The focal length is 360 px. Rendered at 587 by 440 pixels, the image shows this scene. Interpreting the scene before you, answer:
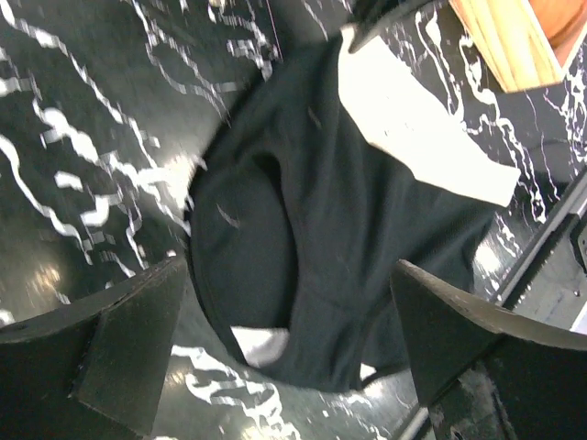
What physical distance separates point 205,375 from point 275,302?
6.4 centimetres

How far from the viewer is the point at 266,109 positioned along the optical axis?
0.749ft

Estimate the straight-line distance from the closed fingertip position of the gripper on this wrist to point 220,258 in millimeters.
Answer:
87

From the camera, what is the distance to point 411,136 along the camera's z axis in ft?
0.95

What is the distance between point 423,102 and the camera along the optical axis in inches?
11.54

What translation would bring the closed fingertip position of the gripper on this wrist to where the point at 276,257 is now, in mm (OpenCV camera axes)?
(-10, 4, 93)

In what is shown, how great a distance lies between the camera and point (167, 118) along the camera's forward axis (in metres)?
0.20

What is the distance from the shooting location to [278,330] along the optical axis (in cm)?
25.0

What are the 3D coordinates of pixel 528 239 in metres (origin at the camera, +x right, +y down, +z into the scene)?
(0.260, 0.018, 0.394)

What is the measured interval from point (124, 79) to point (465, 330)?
196 mm

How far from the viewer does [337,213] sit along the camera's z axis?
0.866 ft

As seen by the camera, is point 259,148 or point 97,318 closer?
point 97,318

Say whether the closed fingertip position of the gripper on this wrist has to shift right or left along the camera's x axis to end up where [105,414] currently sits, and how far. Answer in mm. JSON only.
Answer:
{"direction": "left", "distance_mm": 45}

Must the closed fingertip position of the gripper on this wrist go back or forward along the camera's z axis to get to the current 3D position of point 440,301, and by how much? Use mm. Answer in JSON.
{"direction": "back", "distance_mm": 43}

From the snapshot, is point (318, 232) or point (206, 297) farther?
point (318, 232)

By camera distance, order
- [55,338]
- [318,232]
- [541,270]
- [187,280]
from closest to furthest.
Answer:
[55,338], [187,280], [318,232], [541,270]

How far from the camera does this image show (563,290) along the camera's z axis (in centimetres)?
43.6

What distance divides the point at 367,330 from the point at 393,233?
82mm

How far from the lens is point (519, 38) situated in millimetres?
287

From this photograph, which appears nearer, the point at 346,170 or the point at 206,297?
the point at 206,297

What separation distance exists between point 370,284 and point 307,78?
0.533 feet

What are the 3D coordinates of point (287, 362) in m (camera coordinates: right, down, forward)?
(-0.005, 0.101, 0.258)

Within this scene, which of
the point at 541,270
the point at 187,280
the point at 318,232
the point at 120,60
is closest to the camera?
the point at 120,60

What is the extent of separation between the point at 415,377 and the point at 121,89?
7.67 inches

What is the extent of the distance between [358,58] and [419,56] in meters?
0.06

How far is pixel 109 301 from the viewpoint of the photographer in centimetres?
9.5

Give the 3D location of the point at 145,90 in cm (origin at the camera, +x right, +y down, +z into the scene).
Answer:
(-8.1, -7.3, 19.3)
